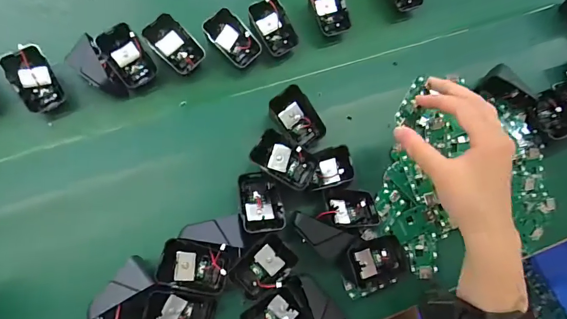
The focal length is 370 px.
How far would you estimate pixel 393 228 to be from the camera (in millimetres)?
427

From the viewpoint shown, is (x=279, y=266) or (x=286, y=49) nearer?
(x=279, y=266)

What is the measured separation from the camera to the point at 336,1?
489 mm

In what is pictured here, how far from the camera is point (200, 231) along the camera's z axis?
37.1 centimetres

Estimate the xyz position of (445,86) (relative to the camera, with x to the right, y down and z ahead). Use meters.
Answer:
(0.155, -0.069, 0.356)

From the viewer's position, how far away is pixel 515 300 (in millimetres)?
324

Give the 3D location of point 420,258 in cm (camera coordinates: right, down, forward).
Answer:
(15.6, 11.2, 42.4)

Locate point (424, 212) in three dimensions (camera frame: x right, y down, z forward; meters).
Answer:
(0.162, 0.061, 0.429)

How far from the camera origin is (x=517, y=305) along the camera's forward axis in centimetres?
32.5

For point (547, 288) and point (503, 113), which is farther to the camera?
point (547, 288)

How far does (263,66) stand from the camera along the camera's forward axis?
490mm

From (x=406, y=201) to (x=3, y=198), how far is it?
468 mm

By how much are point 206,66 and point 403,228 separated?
0.309 metres

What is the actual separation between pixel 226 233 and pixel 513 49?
1.576 feet

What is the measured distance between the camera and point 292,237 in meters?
0.411

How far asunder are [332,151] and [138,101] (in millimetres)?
252

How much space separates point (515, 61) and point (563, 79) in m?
0.066

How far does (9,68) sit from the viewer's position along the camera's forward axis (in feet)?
1.329

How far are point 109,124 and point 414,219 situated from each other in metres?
0.389

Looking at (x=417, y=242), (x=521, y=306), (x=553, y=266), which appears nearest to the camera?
(x=521, y=306)

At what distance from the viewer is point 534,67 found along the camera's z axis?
51.5 cm

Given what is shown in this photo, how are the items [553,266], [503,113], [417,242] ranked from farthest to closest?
[553,266]
[503,113]
[417,242]

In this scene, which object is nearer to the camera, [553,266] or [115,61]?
[115,61]
